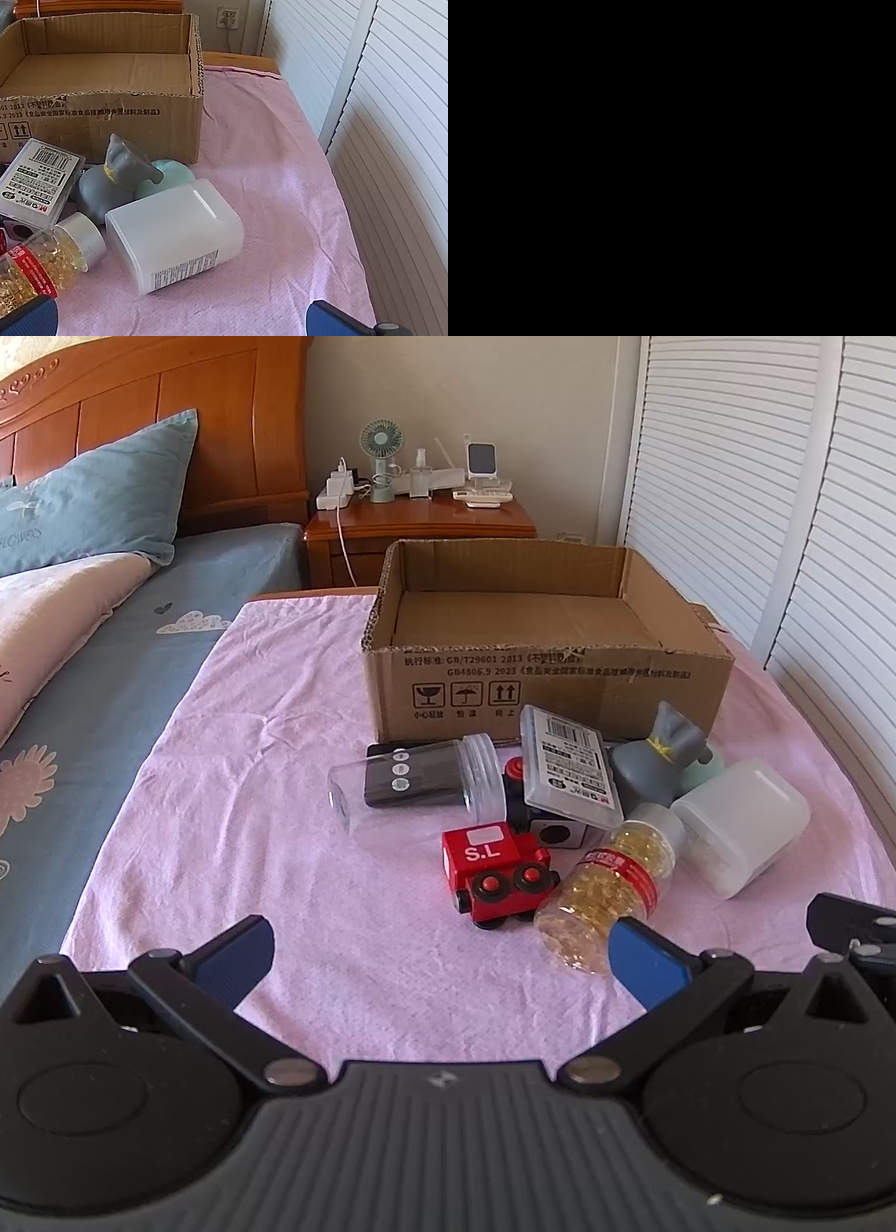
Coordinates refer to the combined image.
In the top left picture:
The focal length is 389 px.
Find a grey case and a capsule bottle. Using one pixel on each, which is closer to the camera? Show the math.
Grey case: pixel (38, 182), depth ≈ 28.5 cm
Capsule bottle: pixel (36, 265), depth ≈ 23.2 cm
Comparison: 23.2 < 28.5
Closer: capsule bottle
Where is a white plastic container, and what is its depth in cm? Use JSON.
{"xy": [175, 239], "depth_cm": 25.9}
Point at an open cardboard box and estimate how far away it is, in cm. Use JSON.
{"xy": [72, 114], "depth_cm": 31.5}
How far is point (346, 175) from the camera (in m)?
0.696
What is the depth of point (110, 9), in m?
0.929
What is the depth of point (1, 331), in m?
0.092
